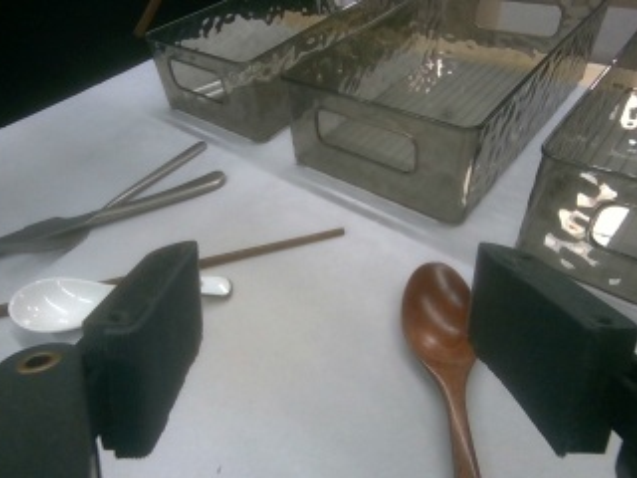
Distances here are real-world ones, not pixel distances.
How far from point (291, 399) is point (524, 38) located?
0.42 meters

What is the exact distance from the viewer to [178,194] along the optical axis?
13.62 inches

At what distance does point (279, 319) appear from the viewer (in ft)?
0.85

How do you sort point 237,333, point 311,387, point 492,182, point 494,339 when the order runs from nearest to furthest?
point 494,339
point 311,387
point 237,333
point 492,182

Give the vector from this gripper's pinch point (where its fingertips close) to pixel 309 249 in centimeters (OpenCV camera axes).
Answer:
(-0.9, 0.1, 18.5)

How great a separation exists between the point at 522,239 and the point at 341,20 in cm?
26.8

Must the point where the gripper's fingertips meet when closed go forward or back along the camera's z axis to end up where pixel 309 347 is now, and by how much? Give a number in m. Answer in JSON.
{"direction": "forward", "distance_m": 0.132}

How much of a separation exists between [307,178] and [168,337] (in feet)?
0.95

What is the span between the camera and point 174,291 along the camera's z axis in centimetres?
7.7

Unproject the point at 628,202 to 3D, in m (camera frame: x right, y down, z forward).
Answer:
(0.148, -0.018, 0.214)

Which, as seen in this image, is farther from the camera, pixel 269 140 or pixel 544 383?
pixel 269 140

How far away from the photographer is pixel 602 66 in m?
0.44

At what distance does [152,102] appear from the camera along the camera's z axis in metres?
0.48

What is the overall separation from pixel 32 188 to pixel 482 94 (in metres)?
0.43

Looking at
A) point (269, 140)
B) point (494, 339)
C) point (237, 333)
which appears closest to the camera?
point (494, 339)

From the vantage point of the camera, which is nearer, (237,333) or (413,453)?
(413,453)

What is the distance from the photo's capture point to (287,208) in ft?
1.08

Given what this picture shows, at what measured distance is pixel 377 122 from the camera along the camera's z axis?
0.920ft

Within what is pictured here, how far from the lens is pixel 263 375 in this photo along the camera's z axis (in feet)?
0.77

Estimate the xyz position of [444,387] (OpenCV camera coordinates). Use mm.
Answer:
(60, 71, 210)

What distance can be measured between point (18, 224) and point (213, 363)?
23.3 centimetres

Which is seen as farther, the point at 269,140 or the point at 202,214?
the point at 269,140

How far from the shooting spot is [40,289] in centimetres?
26.5

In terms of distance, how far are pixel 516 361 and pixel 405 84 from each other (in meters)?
0.41

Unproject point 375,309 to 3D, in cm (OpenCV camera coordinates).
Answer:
(3.3, 4.2, 25.9)

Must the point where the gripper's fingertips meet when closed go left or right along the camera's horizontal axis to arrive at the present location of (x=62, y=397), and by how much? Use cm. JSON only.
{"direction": "left", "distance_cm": 3.6}

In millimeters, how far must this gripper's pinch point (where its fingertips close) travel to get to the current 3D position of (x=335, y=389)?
134
